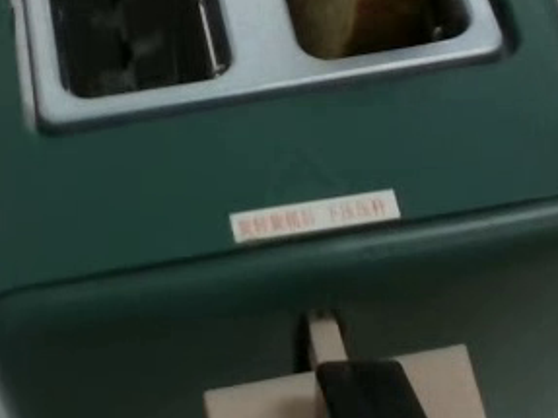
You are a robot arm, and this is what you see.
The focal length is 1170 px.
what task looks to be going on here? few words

toasting bread

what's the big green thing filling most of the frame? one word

toaster

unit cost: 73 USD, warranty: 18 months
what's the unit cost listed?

The unit cost is 73 USD.

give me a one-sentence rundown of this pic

Close-up of a dark green two-slot toaster with bread in the right slot, a white label with red Chinese text on its edge, and a pale lever with a black piece over it at the bottom.

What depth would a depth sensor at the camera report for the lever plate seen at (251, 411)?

Roughly 8.2 inches

